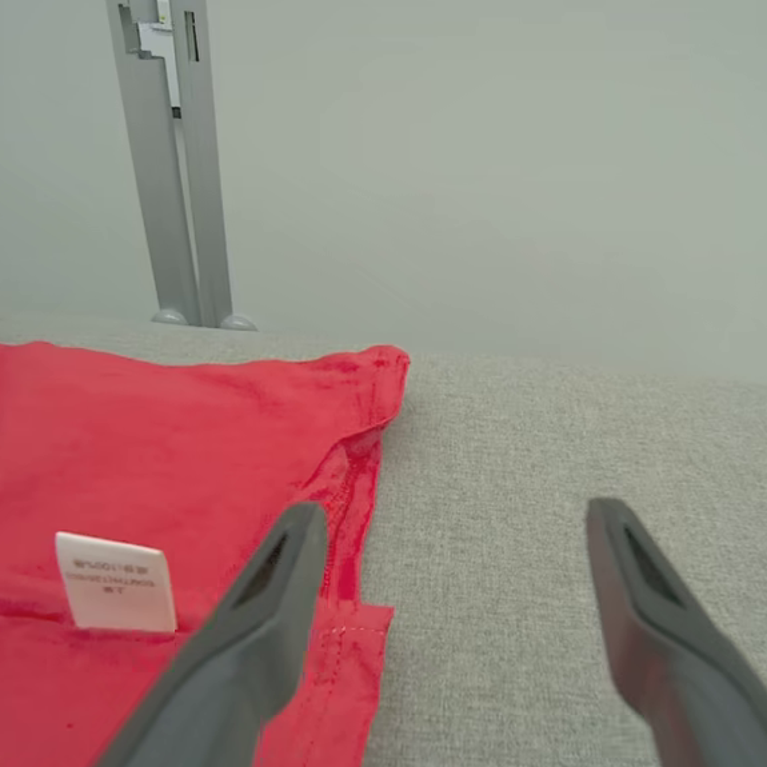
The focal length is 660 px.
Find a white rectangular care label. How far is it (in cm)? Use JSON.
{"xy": [114, 571], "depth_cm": 16.3}
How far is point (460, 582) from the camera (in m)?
0.228
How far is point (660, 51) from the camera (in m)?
0.532
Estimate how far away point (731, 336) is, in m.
0.678
